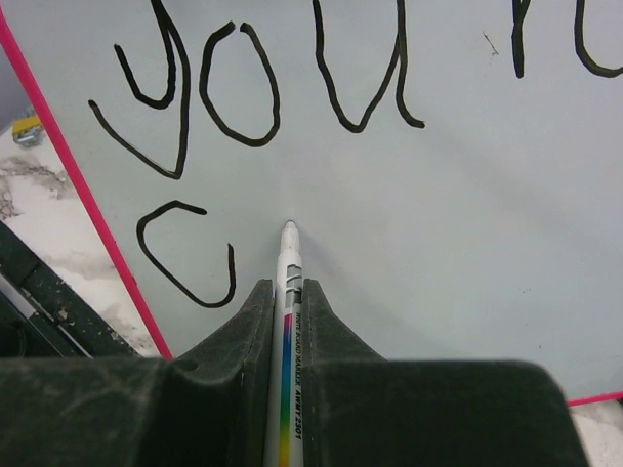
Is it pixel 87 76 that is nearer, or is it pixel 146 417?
pixel 146 417

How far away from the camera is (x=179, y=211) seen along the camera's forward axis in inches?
7.14

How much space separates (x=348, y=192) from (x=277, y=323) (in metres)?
0.08

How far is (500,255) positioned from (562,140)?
2.38 inches

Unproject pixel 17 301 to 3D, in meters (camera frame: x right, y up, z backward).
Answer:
(-0.282, -0.066, -0.380)

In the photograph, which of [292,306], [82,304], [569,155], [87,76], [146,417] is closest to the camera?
[146,417]

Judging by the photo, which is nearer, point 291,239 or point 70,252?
point 291,239

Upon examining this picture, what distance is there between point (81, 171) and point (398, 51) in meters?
0.14

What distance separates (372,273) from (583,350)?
0.482ft

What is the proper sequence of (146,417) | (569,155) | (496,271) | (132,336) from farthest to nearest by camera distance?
(132,336)
(496,271)
(569,155)
(146,417)

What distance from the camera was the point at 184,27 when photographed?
0.482 ft

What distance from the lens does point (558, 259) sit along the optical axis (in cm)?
20.8

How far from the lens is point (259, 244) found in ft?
0.63

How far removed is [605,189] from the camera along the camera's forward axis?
190 millimetres

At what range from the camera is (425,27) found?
0.15 metres

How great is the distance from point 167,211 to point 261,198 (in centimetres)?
4.3

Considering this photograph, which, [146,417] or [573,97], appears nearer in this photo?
[146,417]

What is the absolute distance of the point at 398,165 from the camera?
178 mm

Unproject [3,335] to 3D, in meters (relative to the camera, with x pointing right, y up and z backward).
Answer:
(-0.256, -0.085, -0.327)

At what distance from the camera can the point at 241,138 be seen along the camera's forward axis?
16.8cm

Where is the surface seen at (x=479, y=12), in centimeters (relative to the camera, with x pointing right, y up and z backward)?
(6.3, 8.3, -15.1)

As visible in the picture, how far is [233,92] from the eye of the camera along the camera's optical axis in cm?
15.9

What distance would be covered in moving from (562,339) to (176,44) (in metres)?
0.25
